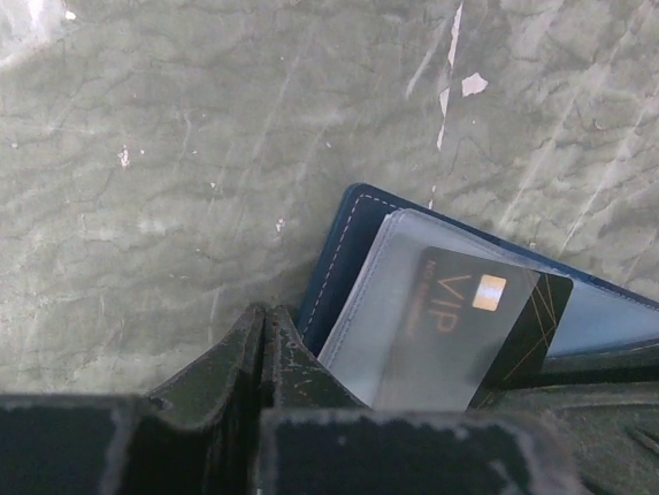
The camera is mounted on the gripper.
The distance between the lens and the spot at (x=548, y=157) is 17cm.
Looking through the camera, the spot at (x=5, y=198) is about 12cm away.
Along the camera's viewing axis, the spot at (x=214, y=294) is 15cm out.
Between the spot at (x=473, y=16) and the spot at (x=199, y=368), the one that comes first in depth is the spot at (x=199, y=368).
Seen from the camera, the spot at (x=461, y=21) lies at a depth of 15cm.
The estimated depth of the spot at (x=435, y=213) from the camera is 16cm.
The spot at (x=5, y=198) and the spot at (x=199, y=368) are 7cm apart.
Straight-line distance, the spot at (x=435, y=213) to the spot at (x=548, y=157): 5cm.
